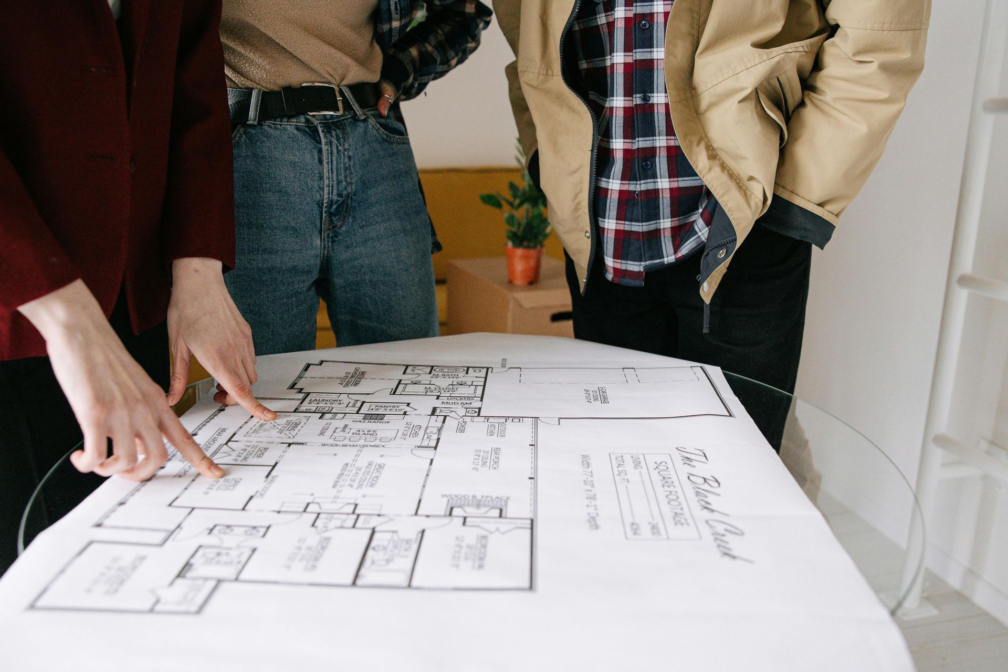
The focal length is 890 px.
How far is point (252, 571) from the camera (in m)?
0.861
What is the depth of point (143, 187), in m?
1.201
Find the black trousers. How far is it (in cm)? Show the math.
Position in the image: (734, 316)
Edges: (573, 300), (802, 328)
Span in the image = √((802 − 573)² + (328 − 300)²) = 231 px
True span ≈ 39.9 cm
Distance from the camera = focal length × true span / span in the image = 890 × 39.9 / 231 = 153.7 cm
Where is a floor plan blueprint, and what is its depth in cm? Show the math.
Position in the image: (370, 485)
Edges: (32, 606), (723, 399)
Span in the image = √((723 − 32)² + (606 − 399)²) = 721 px
True span ≈ 80.1 cm
Distance from the camera = focal length × true span / span in the image = 890 × 80.1 / 721 = 98.9 cm
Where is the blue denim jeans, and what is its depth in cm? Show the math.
Position in the image: (329, 231)
Edges: (307, 116), (354, 344)
Span in the image = √((354 − 307)² + (344 − 116)²) = 233 px
True span ≈ 38.8 cm
Distance from the camera = focal length × true span / span in the image = 890 × 38.8 / 233 = 148.2 cm
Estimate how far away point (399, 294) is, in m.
1.561
